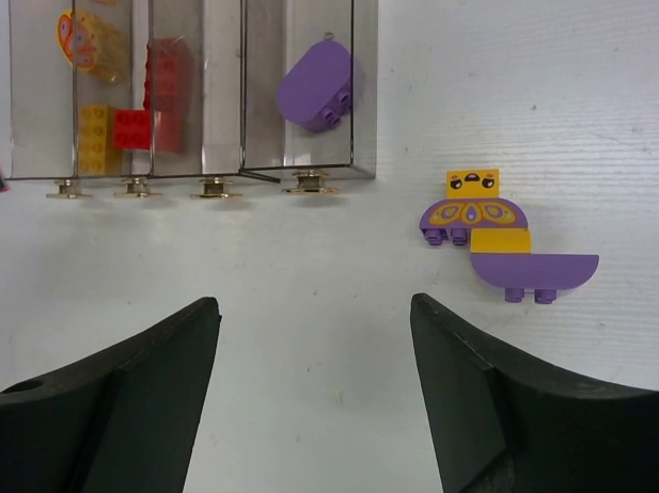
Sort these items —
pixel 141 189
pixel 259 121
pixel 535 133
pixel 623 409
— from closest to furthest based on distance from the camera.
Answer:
pixel 623 409 < pixel 535 133 < pixel 259 121 < pixel 141 189

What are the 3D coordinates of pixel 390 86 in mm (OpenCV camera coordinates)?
(45, -117, 311)

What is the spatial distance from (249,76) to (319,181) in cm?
8.6

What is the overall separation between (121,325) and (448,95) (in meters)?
0.361

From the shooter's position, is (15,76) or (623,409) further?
(15,76)

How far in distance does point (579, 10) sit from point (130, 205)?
1.280ft

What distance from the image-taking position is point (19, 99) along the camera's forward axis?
37.1cm

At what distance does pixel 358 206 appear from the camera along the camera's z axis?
12.71 inches

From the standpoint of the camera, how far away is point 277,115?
336 millimetres

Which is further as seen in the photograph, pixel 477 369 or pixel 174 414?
pixel 174 414

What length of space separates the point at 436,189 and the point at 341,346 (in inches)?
5.52

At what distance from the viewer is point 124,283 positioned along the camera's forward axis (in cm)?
40.8

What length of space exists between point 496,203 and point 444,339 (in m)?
0.173

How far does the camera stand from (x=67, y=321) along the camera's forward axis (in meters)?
0.438

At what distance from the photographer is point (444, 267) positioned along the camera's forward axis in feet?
0.991

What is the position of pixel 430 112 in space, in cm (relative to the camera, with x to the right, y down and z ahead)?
(7.2, -9.6, 30.1)

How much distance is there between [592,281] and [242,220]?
0.262m

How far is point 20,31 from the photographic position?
372mm

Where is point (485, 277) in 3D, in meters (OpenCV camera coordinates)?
(0.085, 0.017, 0.230)

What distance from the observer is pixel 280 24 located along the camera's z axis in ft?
1.098

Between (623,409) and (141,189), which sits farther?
(141,189)

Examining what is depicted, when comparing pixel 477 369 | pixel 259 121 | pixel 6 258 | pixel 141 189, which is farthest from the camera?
pixel 6 258

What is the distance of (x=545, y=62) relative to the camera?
0.275 meters
